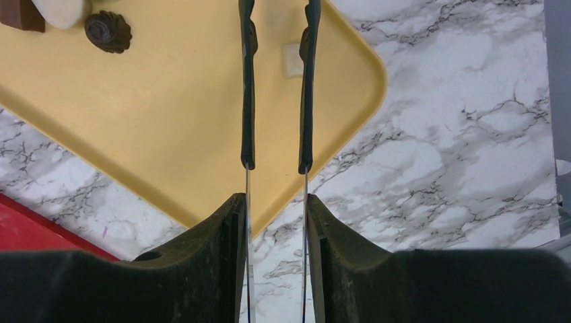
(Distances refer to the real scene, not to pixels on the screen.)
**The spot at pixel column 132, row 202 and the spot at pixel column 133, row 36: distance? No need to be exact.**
14cm

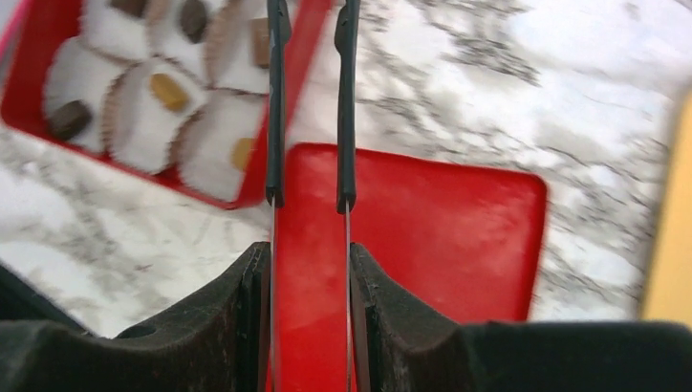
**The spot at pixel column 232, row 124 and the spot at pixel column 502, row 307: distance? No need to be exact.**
25cm

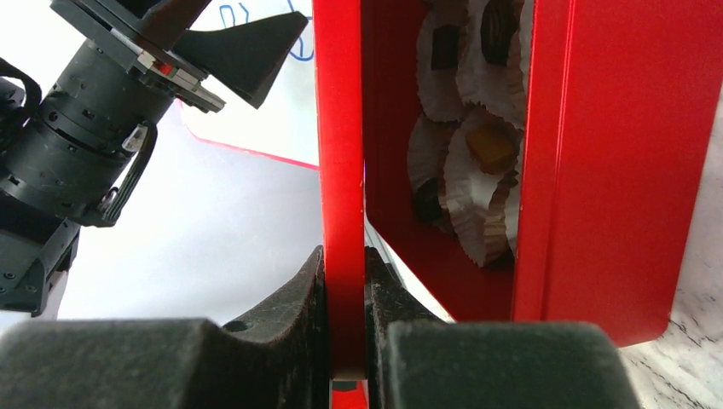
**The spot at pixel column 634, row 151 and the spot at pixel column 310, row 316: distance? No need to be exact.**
11cm

